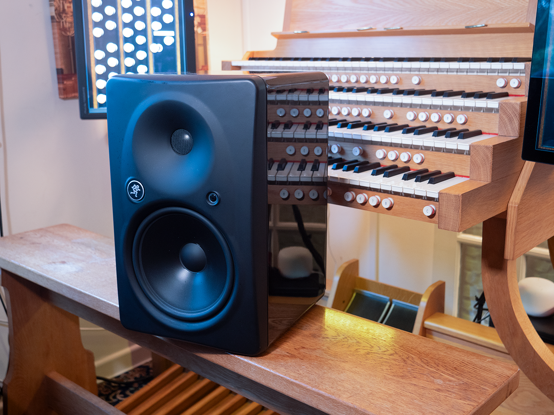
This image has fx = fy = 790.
Side to side, the width of the speaker woofer cone is about 18 centimeters.
